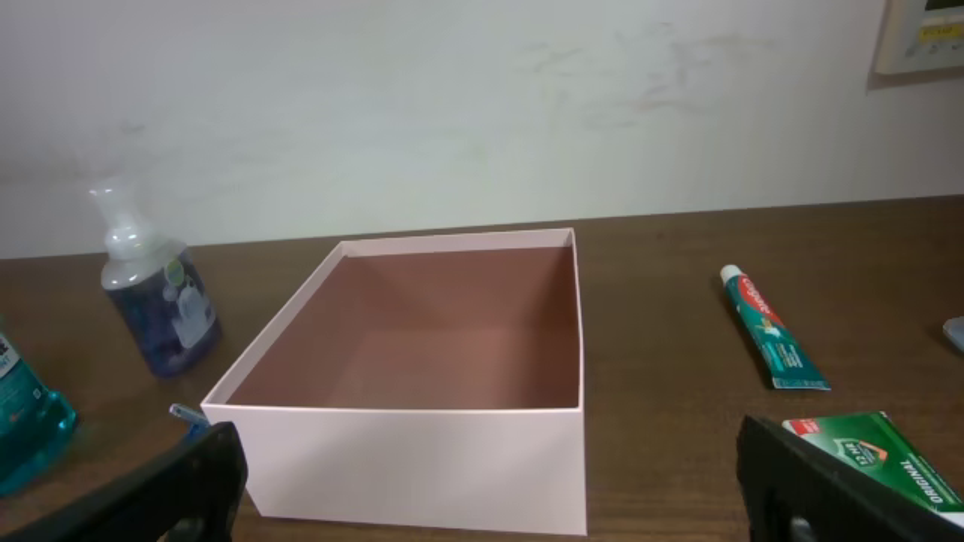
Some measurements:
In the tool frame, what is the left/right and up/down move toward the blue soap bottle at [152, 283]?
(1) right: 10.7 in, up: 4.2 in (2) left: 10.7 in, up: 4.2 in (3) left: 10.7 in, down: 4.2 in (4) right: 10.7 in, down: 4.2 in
3
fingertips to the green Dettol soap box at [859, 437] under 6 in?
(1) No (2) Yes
1
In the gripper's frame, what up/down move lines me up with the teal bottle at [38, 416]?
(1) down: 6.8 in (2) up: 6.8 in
1
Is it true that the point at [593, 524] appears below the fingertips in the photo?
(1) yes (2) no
1
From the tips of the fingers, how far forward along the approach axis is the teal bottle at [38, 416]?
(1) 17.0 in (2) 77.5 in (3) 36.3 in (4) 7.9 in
4
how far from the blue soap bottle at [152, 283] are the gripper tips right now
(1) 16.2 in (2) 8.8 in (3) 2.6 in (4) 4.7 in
1
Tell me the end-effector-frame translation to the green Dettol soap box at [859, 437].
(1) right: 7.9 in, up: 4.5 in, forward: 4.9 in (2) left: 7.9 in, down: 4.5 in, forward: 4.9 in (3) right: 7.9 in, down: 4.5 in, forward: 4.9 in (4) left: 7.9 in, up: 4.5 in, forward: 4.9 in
3
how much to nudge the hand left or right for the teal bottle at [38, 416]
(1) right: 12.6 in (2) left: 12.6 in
2
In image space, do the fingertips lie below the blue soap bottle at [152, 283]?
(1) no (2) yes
2
